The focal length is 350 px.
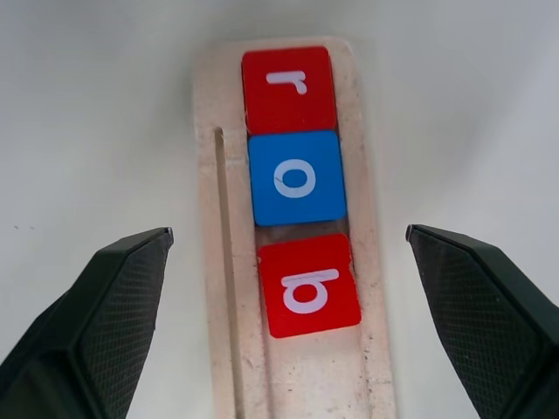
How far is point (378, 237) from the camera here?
0.131 m

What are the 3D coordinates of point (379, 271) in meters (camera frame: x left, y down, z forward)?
(-0.039, 0.023, 0.127)

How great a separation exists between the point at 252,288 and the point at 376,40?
0.111 m

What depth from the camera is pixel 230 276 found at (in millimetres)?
124

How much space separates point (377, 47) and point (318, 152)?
55 mm

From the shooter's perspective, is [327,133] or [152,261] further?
[327,133]

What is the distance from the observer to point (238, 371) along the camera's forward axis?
0.403ft

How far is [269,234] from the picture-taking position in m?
0.125

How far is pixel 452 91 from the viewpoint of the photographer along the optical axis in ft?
0.465

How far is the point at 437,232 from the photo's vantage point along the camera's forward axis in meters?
0.090

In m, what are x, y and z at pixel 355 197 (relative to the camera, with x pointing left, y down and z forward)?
(-0.030, -0.004, 0.127)

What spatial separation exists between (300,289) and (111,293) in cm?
6.8

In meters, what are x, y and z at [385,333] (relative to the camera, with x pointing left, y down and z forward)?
(-0.041, 0.046, 0.126)

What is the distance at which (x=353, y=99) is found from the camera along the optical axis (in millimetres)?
131

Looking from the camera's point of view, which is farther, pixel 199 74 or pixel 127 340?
pixel 199 74

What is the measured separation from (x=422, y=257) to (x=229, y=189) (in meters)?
0.069

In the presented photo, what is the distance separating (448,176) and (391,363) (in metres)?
0.076

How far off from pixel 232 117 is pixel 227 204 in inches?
1.29

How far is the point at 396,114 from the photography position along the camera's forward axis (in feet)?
0.451

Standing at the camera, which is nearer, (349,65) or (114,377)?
(114,377)

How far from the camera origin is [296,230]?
12.6 cm
